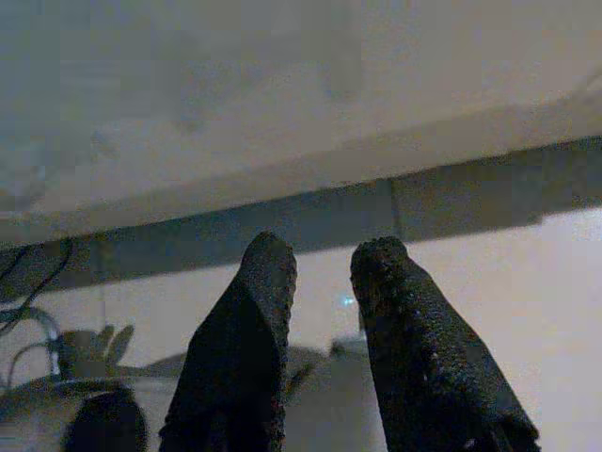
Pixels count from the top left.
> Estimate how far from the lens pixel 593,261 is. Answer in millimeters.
It's about 564 mm away.
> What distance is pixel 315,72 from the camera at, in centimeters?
25 cm, roughly.
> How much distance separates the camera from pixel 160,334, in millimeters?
Its depth is about 695 mm.
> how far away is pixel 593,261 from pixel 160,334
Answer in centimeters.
I get 73 cm.
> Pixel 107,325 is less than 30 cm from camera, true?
No
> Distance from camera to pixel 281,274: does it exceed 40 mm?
Yes
